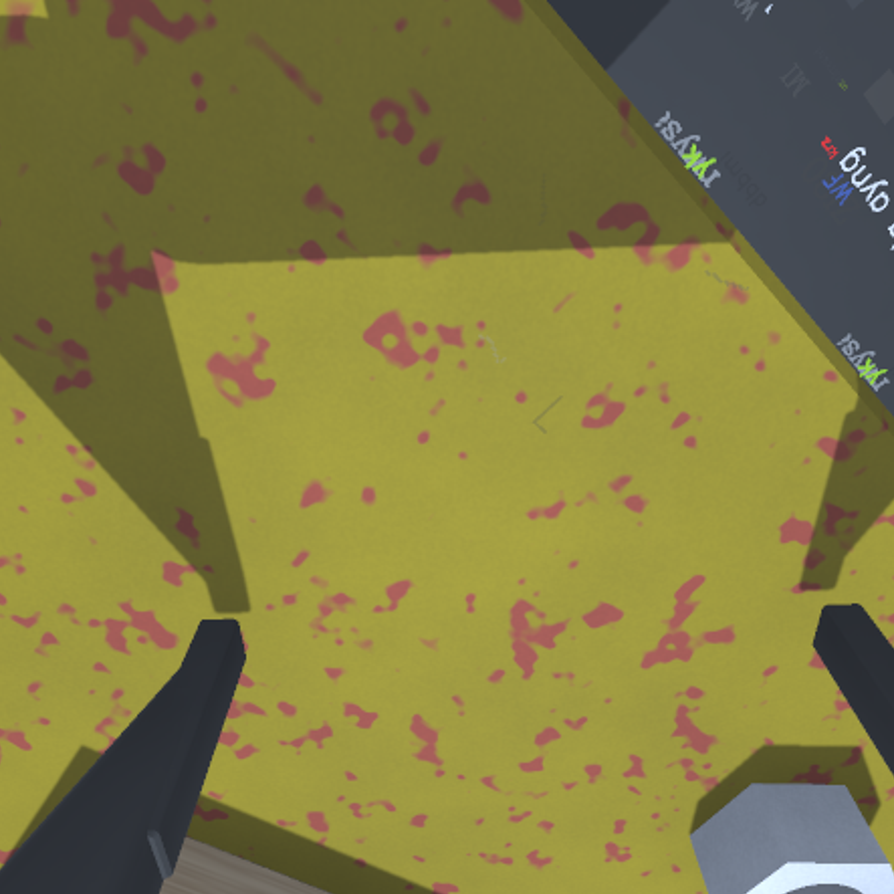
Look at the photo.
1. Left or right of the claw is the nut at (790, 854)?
Right
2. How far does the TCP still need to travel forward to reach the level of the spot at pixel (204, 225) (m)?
0.007 metres
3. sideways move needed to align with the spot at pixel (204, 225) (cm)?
Left: 4.3 centimetres
